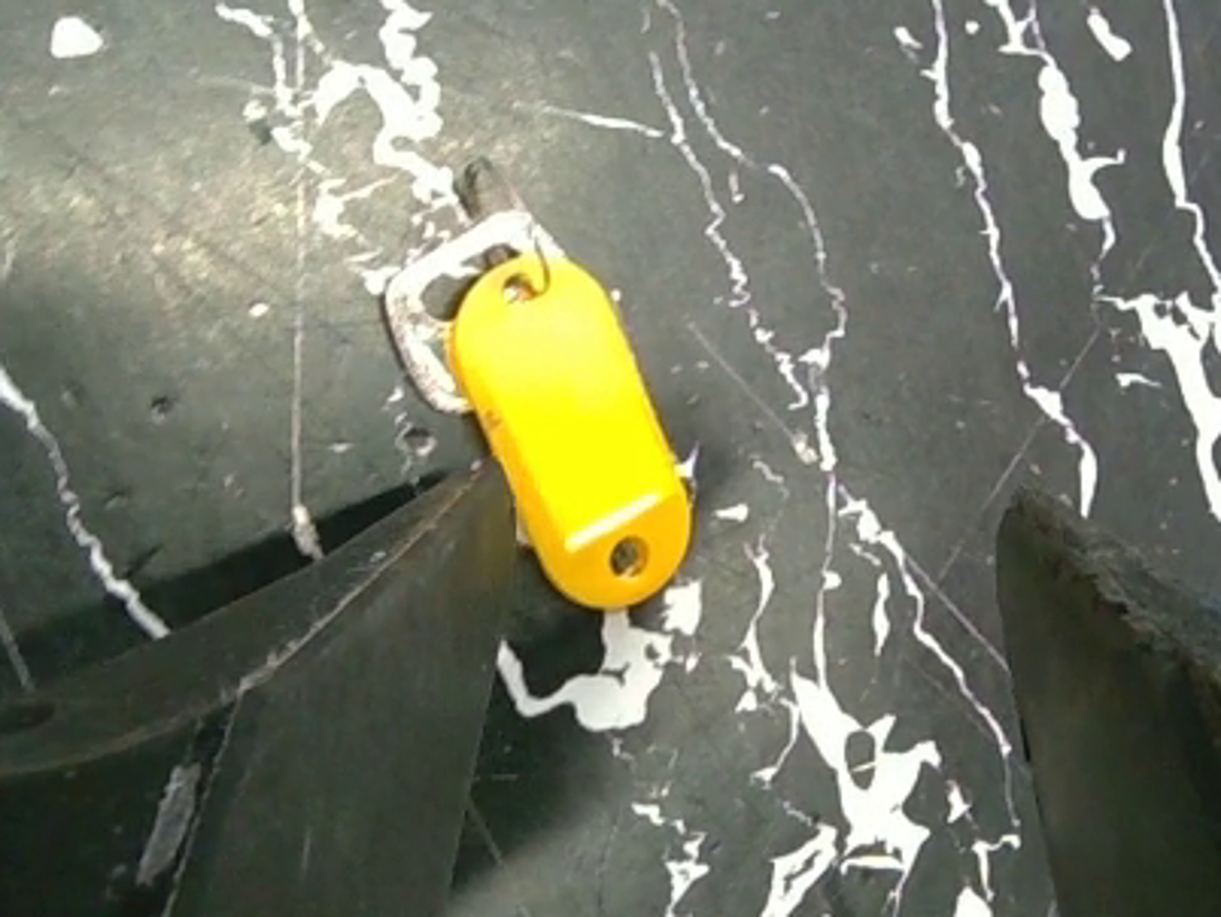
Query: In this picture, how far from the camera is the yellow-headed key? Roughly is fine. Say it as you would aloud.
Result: One hundred fifty-one millimetres
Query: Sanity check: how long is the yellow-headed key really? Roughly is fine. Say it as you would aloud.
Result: Forty-nine millimetres
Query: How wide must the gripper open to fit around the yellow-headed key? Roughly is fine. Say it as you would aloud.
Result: Twenty-one millimetres
